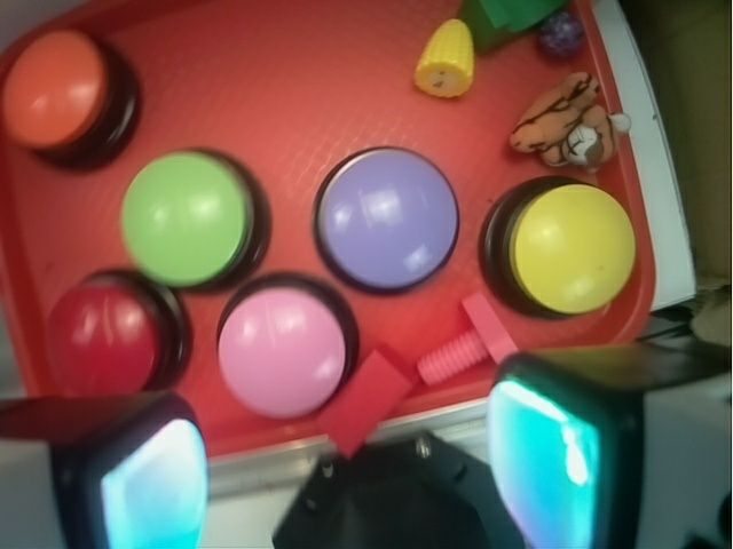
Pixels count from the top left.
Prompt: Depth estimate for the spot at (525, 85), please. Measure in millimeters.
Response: About 228 mm.

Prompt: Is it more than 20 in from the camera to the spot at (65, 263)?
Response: No

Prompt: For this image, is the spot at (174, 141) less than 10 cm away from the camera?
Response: No

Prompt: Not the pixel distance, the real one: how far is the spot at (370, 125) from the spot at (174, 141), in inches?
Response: That's roughly 4.8 in.

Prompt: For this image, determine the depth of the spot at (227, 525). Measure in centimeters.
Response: Estimated at 24.6 cm.

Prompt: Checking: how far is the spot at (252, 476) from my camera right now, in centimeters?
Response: The depth is 24.1 cm.

